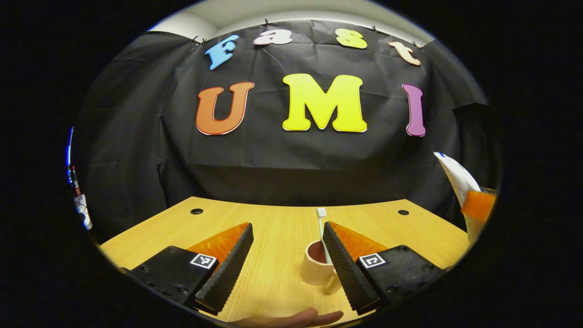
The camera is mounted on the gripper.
(1) Compare the pale cup near x=314, y=269 with the spot at pixel x=342, y=251: which one is closer to the camera?
Solution: Pretty sure it's the spot at pixel x=342, y=251.
(2) Find the distance between the spot at pixel x=303, y=215 and the pale cup near x=314, y=269.
Solution: It comes to 0.322m.
(3) Which is nearer to us in this shot, the wooden desktop near x=273, y=218 or the white toothbrush near x=322, y=212?
Solution: Closer: the white toothbrush
(4) From the camera, how far is the spot at pixel x=181, y=139?
Solution: It's 0.542m away.
(5) For this image, determine the depth of the spot at pixel x=365, y=239.
Solution: I'd say 0.096m.
